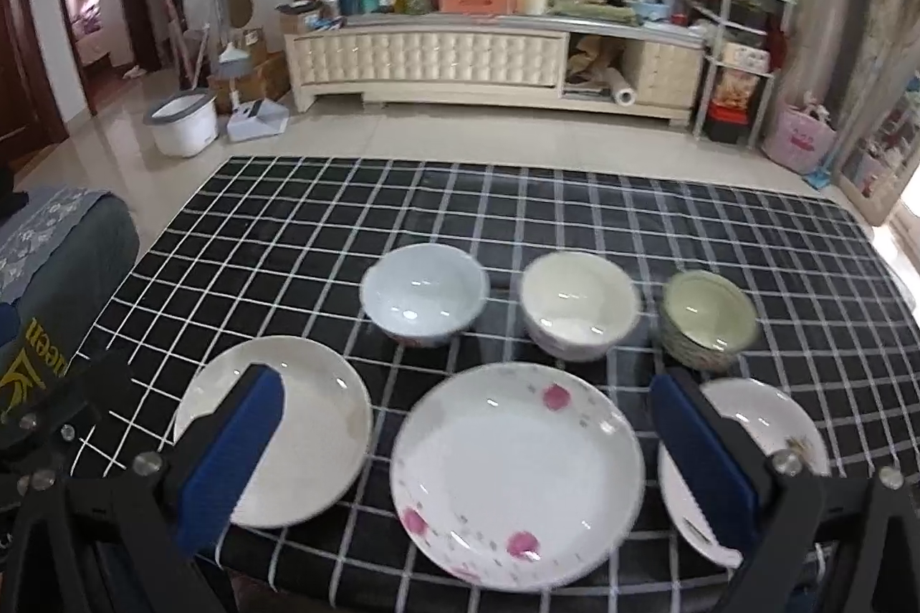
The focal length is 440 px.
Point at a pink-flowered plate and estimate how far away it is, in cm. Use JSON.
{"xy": [519, 476], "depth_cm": 29.5}
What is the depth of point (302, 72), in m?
1.619
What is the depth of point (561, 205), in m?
0.552
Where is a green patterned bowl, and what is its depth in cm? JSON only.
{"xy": [708, 319], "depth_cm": 39.0}
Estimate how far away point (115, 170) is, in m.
1.491
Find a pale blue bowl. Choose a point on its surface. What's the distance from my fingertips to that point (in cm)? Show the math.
Where the fingertips would meet: at (468, 362), depth ≈ 12.9 cm
Pale blue bowl: at (425, 304), depth ≈ 40.7 cm
Ahead = object depth − fingertip depth = 40.7 − 12.9 = 27.8 cm
Right of the fingertips ≈ -3.8 cm
Down from the fingertips ≈ 2.3 cm
Straight-line distance = √(ahead² + right² + down²) = √(27.8² + (-3.8)² + 2.3²) = 28.2 cm
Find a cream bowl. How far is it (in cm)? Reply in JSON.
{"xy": [580, 304], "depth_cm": 40.8}
